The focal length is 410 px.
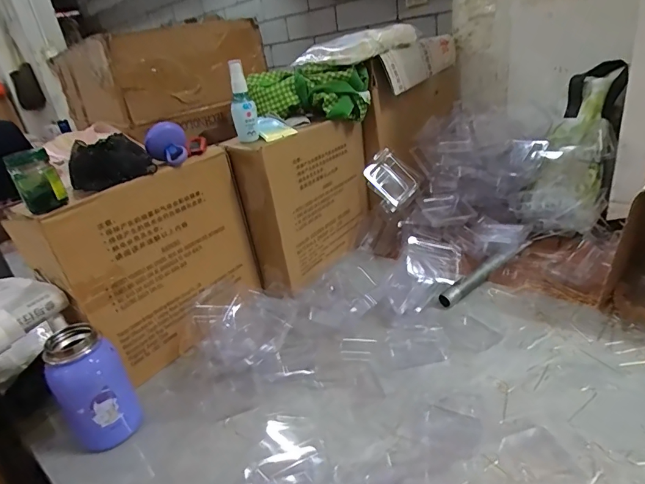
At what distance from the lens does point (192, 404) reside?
0.54 meters

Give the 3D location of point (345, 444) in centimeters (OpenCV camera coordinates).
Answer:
(2.5, 22.4, 45.2)

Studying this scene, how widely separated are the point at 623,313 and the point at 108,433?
0.69 m

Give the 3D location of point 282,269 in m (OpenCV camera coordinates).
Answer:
(-0.069, 0.048, 0.702)

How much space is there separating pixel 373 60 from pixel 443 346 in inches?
20.90

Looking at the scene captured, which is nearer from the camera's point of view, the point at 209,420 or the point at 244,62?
the point at 209,420

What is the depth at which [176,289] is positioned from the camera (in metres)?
0.62

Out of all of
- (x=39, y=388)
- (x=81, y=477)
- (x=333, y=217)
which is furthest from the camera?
(x=333, y=217)

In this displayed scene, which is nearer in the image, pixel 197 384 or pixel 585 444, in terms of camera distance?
pixel 585 444

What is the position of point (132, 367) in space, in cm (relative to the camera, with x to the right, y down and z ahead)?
(-26.8, 17.7, 57.7)

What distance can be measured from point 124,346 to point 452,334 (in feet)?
1.52

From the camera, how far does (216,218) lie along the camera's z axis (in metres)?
0.66

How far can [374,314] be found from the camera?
2.081ft

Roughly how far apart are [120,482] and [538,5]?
3.573ft

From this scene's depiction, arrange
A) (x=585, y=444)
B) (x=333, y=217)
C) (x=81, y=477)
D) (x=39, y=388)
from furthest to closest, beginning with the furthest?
1. (x=333, y=217)
2. (x=39, y=388)
3. (x=81, y=477)
4. (x=585, y=444)

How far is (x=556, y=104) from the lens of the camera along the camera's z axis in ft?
2.66

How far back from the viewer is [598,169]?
762 millimetres

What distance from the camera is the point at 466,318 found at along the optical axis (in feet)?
2.02

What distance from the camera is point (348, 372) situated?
0.55m

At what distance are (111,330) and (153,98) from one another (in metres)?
0.45

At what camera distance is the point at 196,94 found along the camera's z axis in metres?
0.81

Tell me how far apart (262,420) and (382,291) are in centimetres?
27.2

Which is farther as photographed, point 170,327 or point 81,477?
point 170,327
